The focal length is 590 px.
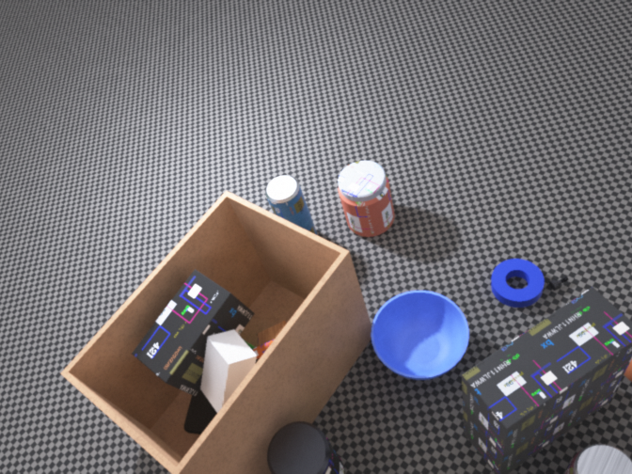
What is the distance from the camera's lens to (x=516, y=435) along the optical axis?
594mm

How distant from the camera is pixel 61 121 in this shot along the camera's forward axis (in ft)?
4.308

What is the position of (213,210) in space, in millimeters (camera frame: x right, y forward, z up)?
(-134, 758, 35)

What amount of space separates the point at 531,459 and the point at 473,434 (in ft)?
0.277

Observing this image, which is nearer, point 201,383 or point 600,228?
point 201,383

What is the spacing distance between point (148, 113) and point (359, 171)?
591 millimetres

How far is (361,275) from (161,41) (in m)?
0.854

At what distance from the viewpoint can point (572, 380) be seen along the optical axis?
0.567m

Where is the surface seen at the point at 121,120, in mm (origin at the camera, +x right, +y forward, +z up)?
(-424, 1267, 254)

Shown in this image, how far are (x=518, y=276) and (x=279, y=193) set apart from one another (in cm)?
36.6

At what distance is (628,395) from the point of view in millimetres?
735

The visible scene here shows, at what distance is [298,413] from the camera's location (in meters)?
0.745

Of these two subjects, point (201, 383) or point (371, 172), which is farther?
point (371, 172)

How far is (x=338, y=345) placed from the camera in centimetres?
76.1

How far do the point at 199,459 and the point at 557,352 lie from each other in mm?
372

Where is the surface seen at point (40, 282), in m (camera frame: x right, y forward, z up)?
(-0.499, 1.047, -0.083)

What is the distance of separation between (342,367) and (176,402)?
0.254 m

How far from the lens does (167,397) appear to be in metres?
0.840

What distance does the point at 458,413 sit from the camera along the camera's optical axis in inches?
30.08

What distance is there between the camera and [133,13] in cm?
151.5
